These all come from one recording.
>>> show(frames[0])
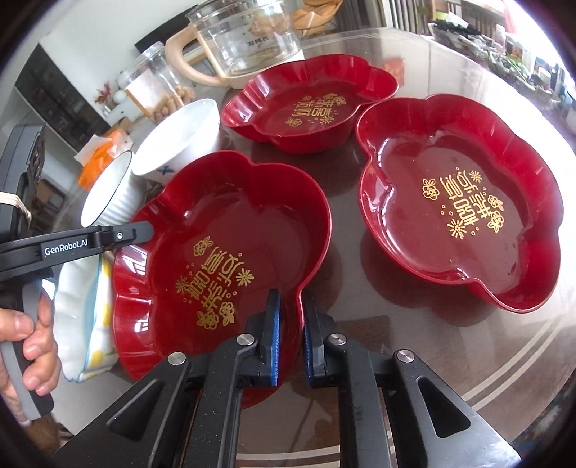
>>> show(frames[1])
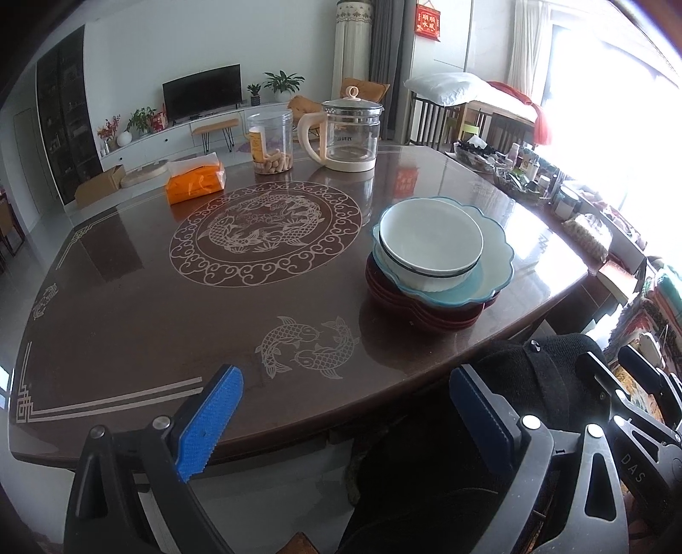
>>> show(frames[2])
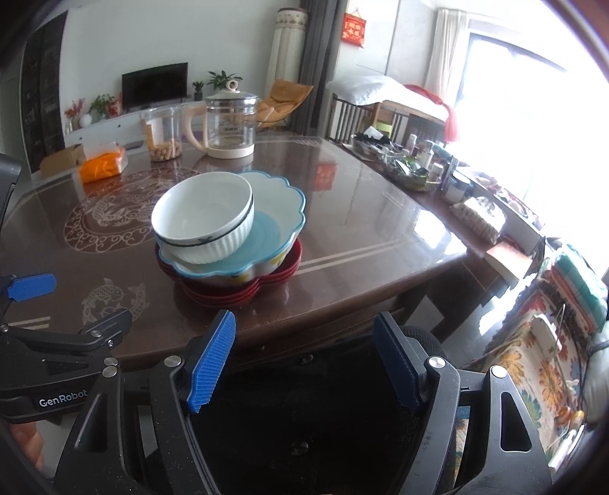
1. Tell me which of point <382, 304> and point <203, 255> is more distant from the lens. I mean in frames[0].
point <203, 255>
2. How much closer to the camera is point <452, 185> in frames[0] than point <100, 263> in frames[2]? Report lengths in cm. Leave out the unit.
14.1
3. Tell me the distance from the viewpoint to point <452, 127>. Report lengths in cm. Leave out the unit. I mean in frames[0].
13.7
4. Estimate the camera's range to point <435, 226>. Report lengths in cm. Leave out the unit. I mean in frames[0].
12.3
